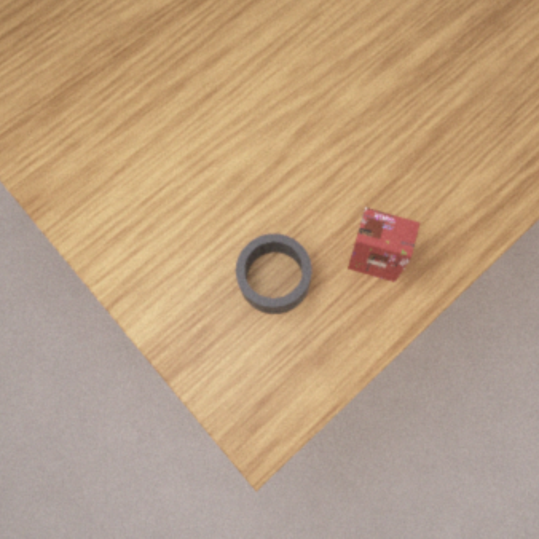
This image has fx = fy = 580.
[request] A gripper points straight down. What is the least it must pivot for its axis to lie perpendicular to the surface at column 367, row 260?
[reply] 90 degrees
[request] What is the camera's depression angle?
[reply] 74 degrees
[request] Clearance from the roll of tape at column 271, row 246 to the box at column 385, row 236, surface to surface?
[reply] 0.052 m
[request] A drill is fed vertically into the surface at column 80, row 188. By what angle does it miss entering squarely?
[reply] 0 degrees
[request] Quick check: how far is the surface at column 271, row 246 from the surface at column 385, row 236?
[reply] 0.167 m
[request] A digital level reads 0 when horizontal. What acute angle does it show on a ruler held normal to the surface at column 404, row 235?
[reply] 90 degrees
